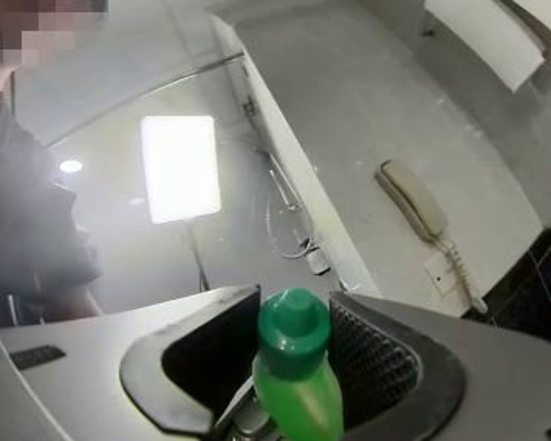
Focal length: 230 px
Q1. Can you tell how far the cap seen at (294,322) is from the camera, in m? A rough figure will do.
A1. 0.09 m.

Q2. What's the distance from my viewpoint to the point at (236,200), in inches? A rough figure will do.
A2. 45 in.

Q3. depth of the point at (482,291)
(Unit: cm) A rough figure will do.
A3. 48 cm.

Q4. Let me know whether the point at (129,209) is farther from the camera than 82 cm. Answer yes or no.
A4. Yes.

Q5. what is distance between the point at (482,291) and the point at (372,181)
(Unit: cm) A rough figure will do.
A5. 41 cm.

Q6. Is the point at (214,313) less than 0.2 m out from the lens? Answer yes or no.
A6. Yes.

